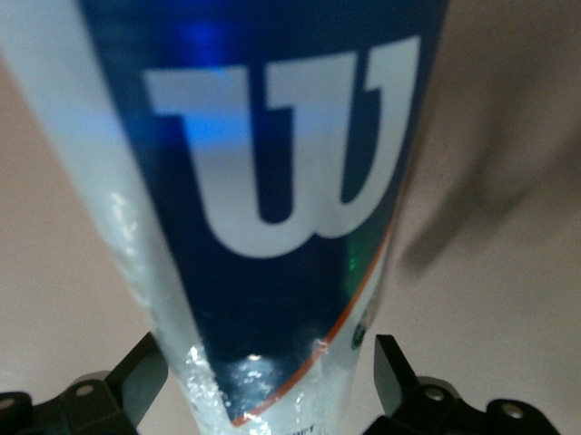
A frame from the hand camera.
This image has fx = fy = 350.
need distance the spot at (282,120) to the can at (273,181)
~0.8 in.
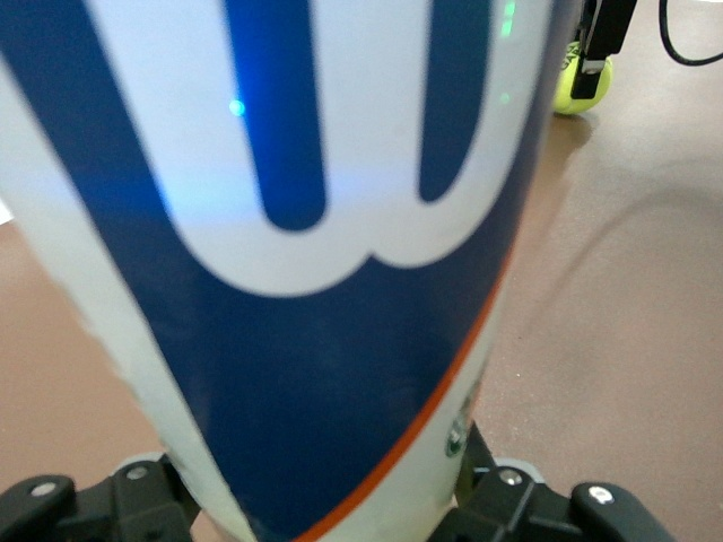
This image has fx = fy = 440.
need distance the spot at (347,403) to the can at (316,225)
~1.3 in.
